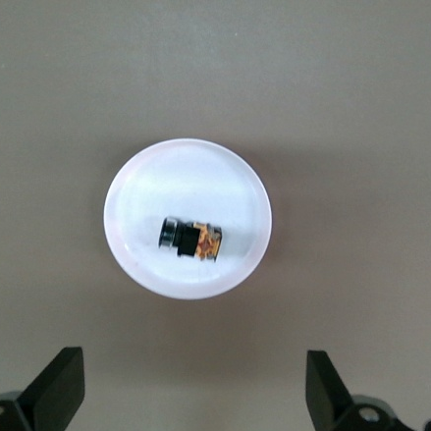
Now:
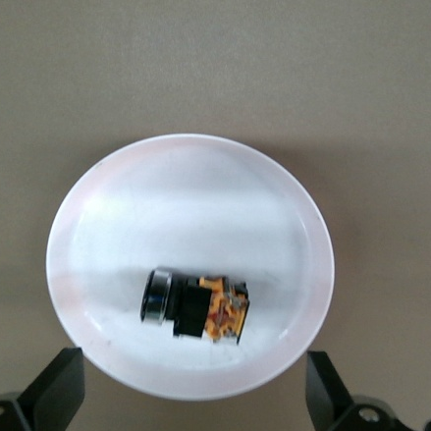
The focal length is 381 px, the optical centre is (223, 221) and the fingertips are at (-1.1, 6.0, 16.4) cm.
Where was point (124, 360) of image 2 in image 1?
[146, 274]
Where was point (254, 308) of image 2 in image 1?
[226, 242]
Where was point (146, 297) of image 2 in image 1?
[162, 233]
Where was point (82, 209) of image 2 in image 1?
[125, 181]
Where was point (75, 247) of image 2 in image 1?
[119, 204]
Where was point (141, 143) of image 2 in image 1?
[161, 144]
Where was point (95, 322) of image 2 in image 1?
[130, 250]
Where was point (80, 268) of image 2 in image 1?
[122, 216]
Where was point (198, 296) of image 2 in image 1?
[192, 232]
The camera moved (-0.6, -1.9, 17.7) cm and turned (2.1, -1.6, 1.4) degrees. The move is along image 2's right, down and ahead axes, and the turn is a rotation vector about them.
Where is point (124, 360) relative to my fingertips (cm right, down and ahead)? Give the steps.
In image 1: (146, 274)
Lens distortion: small
With the camera's turn undone = (146, 274) rotated by (-2.1, 1.6, -1.4) degrees = (158, 290)
Parallax in y = 290 - 360 = -70 px
Pixels from centre = 290 - 221 = 69 px
Depth = (focal length * move down - pixels from centre * move ahead) / parallax = (381 * (-1.9) - 69 * 17.7) / (-70) = (-723.9 - 1221.3) / (-70) = -1945.2 / (-70) = 27.8 cm
Right of the camera = (x - centre x) * depth / focal length = (124 - 223) * 27.8 / 381 = -7.2 cm
Down from the camera = (y - centre y) * depth / focal length = (360 - 221) * 27.8 / 381 = 10.1 cm
From the fingertips = (right, down, depth) - fingertips = (-7.2, 10.1, 27.8) - (-1.1, 6.0, 16.4) = (-6.1, 4.1, 11.4) cm
Is that point where the fingertips would close? no
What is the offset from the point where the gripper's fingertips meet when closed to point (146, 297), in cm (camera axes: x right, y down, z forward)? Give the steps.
In image 1: (162, 233)
Lens distortion: small
With the camera's turn undone = (162, 233) rotated by (-2.1, 1.6, -1.4) degrees = (173, 248)
Parallax in y = 248 - 297 = -49 px
Pixels from centre = 248 - 221 = 27 px
Depth = (focal length * move down - pixels from centre * move ahead) / parallax = (381 * (-1.9) - 27 * 17.7) / (-49) = (-723.9 - 477.9) / (-49) = -1201.8 / (-49) = 24.5 cm
Right of the camera = (x - centre x) * depth / focal length = (146 - 223) * 24.5 / 381 = -5.0 cm
Down from the camera = (y - centre y) * depth / focal length = (297 - 221) * 24.5 / 381 = 4.9 cm
From the fingertips = (right, down, depth) - fingertips = (-5.0, 4.9, 24.5) - (-1.1, 6.0, 16.4) = (-3.9, -1.1, 8.1) cm
Is that point where the fingertips would close? no
